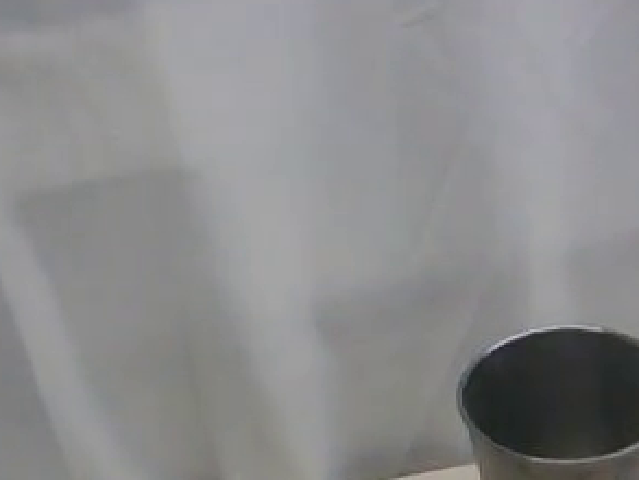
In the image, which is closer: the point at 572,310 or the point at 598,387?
the point at 598,387

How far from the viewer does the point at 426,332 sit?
58.1 cm

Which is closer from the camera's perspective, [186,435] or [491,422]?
[491,422]

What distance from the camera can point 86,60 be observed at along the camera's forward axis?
49.2cm

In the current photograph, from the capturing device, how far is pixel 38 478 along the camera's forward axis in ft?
1.96

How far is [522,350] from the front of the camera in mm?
470

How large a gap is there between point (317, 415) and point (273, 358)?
0.05 m

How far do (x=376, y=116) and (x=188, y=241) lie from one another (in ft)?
0.37

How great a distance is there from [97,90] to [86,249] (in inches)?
3.26

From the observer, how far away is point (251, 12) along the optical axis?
0.49 meters

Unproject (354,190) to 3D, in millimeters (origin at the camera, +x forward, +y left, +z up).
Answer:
(535, -17, 24)

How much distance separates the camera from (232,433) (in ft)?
1.96

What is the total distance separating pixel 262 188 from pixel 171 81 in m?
0.07

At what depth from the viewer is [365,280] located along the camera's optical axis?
22.07 inches

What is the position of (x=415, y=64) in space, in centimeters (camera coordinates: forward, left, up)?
(50.5, -4.5, 8.3)

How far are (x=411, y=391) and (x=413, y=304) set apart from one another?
0.190 ft

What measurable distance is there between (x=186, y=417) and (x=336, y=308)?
10.5cm

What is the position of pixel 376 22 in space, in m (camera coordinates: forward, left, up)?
(0.494, -0.026, 0.099)

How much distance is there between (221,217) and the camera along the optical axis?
0.53m

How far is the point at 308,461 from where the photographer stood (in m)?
0.61

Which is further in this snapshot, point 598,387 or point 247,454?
point 247,454
